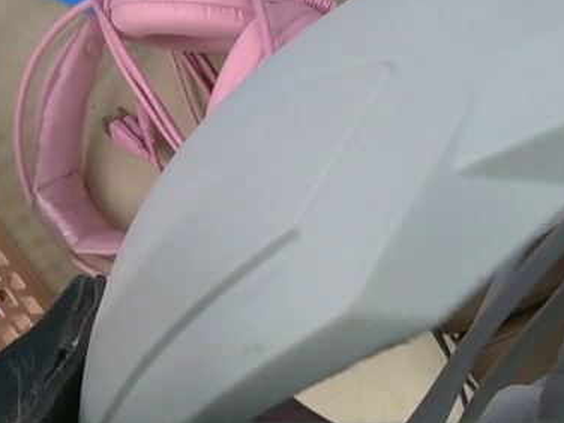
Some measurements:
the spot at column 143, row 30 distance to camera (inches)	12.7
the spot at column 11, row 213 ↔ the spot at column 137, row 83 distance (inches)	6.8
depth of the spot at column 11, row 213 (inches)	17.2
the spot at column 441, row 0–the spot at column 119, row 369 distance (inches)	2.1
the spot at column 120, row 219 → the spot at column 143, row 30 length (inches)	5.5
far object the spot at column 441, row 0 vs the spot at column 120, row 219	spot at column 120, row 219
